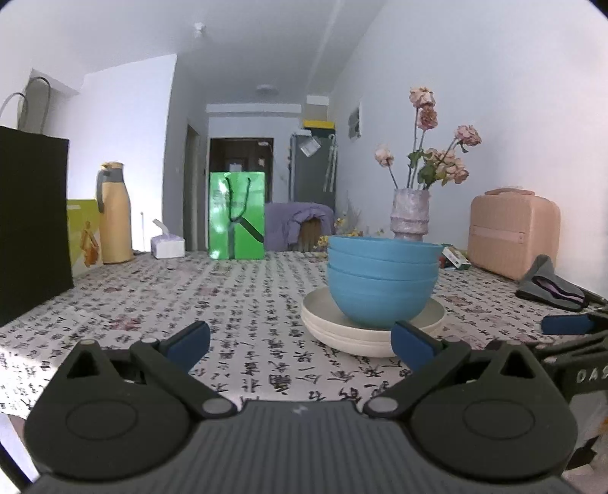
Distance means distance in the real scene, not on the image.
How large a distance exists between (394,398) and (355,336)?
0.243m

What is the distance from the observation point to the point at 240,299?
0.523m

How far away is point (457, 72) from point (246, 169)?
4.525m

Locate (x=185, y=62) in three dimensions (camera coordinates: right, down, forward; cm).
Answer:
(-146.0, -240.6, 276.8)

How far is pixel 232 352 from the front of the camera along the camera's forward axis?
32.6 centimetres

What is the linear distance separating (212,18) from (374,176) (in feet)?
7.342

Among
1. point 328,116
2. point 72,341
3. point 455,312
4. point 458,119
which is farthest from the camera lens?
point 328,116

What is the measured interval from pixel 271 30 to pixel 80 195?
291.2cm

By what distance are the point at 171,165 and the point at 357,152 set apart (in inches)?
85.52

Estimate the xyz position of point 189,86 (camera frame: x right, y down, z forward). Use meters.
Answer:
(-1.570, -2.355, 3.285)

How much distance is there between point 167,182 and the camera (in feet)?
9.844

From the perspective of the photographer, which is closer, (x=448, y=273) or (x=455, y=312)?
(x=455, y=312)

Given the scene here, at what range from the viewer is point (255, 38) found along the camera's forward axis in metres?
2.425

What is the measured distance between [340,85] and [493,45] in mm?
2761

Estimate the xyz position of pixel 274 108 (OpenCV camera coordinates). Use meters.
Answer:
(-0.484, -2.583, 4.605)

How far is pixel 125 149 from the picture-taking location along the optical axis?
105.17 inches

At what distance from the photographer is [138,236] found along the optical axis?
288.3 cm

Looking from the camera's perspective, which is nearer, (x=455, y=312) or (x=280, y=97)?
(x=455, y=312)

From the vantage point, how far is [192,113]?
12.004 ft

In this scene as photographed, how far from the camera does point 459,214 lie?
1.149 m

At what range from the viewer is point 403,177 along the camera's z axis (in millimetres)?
1724

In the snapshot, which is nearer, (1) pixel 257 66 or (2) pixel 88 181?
(2) pixel 88 181

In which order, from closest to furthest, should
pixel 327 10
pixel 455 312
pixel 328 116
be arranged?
1. pixel 455 312
2. pixel 327 10
3. pixel 328 116
